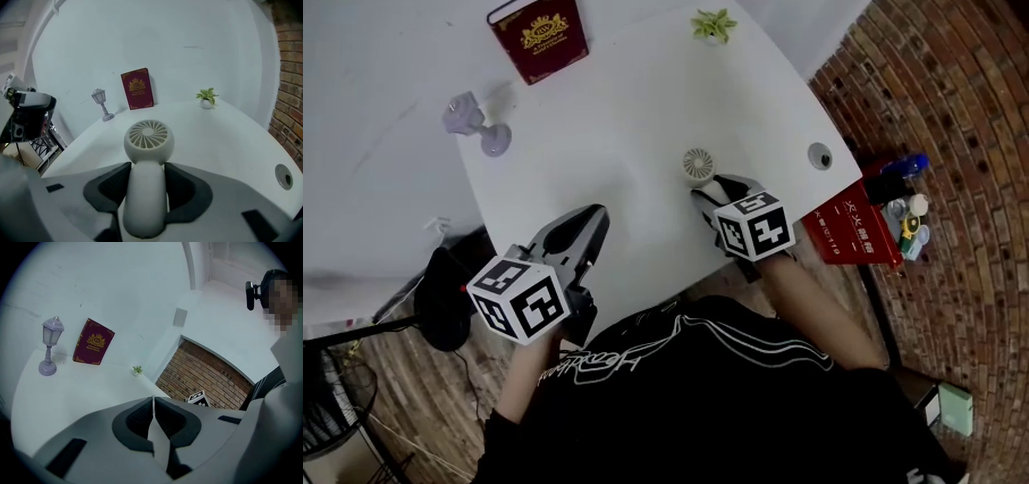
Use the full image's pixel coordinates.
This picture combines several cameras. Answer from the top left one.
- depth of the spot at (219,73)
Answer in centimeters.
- approx. 34.9cm
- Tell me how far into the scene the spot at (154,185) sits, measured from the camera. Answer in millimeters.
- approx. 71mm
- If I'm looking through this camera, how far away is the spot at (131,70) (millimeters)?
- approx. 421mm
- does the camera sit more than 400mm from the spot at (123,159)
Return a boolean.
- false
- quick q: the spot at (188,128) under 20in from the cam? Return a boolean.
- true
